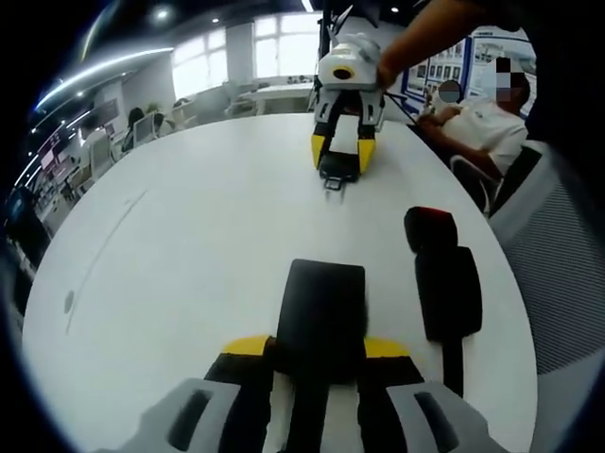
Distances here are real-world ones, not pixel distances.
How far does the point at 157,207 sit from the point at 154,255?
0.347 feet

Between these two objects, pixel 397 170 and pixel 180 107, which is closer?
pixel 397 170

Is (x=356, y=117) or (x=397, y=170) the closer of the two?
(x=397, y=170)

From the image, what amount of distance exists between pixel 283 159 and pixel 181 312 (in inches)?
10.47

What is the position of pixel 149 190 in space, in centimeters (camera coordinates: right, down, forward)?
(-29.7, -9.5, 27.0)

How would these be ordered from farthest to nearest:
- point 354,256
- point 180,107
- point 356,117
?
point 180,107
point 356,117
point 354,256

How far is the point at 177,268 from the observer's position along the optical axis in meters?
0.162

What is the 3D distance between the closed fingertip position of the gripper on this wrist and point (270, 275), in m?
0.066

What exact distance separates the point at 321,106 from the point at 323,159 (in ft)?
0.306

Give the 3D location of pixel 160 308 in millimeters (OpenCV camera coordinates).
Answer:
(-134, 59, 133)

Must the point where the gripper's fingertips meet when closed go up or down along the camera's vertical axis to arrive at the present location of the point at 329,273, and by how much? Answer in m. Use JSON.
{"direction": "up", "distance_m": 0.039}

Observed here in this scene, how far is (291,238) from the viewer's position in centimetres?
18.8

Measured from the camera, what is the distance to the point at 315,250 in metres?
0.178

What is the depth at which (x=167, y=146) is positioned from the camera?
44.8 centimetres

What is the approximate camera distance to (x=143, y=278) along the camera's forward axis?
151 mm

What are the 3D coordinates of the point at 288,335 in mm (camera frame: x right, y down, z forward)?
(-12, 49, 97)

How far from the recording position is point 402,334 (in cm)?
12.4

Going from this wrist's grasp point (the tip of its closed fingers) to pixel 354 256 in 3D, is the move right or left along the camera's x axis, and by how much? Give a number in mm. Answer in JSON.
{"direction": "right", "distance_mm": 34}

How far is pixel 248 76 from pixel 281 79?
73.2 cm

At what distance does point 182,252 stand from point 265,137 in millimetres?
323

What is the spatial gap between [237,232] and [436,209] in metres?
0.204

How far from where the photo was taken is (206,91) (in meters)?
1.864

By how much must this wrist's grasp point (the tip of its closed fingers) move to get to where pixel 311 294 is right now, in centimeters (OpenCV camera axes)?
(-0.3, -2.7, 0.0)

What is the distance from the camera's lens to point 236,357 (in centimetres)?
7.6

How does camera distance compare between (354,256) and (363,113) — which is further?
(363,113)

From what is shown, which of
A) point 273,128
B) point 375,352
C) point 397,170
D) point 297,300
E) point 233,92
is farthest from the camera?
point 233,92

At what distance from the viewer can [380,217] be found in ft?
0.679
